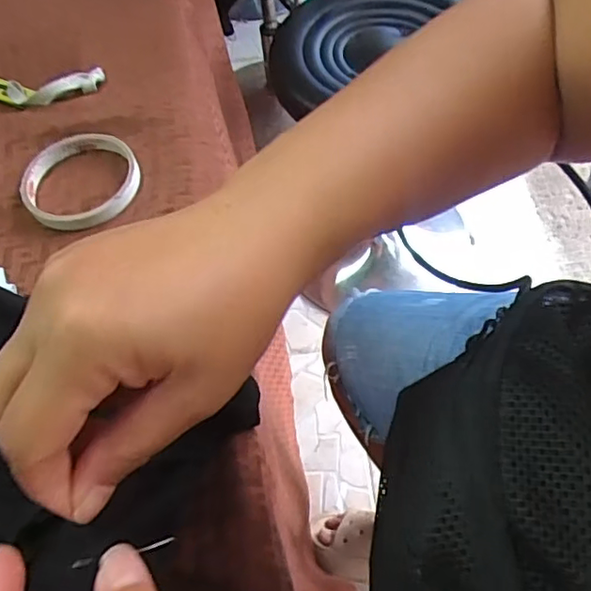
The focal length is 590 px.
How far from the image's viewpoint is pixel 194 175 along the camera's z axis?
17.37 inches

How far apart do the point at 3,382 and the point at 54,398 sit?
0.98 inches

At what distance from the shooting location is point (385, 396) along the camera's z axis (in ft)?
1.778

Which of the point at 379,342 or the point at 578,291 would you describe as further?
the point at 379,342

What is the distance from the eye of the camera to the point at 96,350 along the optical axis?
0.556 ft

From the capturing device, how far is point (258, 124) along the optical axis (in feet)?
4.556

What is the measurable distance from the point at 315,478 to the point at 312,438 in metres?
0.071

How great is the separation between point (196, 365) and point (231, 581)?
16.7 cm

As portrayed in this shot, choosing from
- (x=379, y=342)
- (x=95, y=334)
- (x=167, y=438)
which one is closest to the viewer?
(x=95, y=334)

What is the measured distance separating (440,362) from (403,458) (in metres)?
0.257

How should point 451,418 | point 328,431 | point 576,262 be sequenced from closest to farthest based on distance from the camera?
point 451,418
point 328,431
point 576,262

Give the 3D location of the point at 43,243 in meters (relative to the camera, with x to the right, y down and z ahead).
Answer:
(-0.180, -0.037, 0.425)

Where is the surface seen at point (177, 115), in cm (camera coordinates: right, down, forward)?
(-9.5, -14.5, 47.4)

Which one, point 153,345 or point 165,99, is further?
point 165,99

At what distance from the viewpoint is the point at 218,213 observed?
20.2 centimetres

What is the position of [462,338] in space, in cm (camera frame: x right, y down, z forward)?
(13.9, 3.6, 48.5)

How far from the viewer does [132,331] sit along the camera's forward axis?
17.1cm

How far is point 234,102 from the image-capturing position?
0.983m

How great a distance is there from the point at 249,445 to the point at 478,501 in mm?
154

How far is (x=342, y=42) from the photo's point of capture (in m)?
0.863

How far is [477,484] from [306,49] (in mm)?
735

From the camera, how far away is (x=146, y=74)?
0.503m

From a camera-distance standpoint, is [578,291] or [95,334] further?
[578,291]
